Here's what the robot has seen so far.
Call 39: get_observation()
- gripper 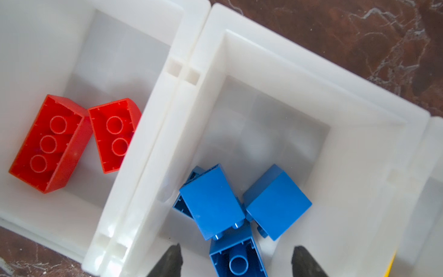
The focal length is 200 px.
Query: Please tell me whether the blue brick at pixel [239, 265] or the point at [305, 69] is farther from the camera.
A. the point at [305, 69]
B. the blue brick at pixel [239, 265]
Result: B
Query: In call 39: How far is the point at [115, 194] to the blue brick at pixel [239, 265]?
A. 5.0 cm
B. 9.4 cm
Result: B
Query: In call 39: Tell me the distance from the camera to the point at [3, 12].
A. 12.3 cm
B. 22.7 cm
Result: A
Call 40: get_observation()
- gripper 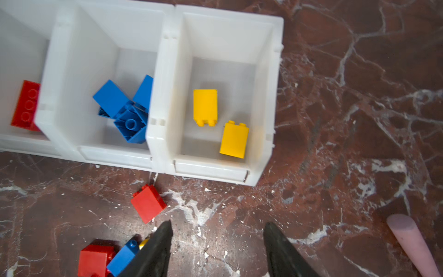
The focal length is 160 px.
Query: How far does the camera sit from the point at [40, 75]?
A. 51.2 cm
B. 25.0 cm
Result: B
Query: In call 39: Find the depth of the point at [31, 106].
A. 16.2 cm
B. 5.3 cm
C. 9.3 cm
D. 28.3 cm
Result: A
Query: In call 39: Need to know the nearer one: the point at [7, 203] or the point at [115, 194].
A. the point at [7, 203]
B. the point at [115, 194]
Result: B
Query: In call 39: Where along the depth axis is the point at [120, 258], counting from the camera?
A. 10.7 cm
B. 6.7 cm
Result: A
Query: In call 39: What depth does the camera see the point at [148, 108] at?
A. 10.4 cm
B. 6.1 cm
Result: A
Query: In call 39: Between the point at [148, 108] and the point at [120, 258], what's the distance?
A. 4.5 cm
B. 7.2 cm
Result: B
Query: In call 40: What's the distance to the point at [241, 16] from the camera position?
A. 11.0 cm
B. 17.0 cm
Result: B
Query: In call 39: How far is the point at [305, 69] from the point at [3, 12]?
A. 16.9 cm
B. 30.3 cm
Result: A
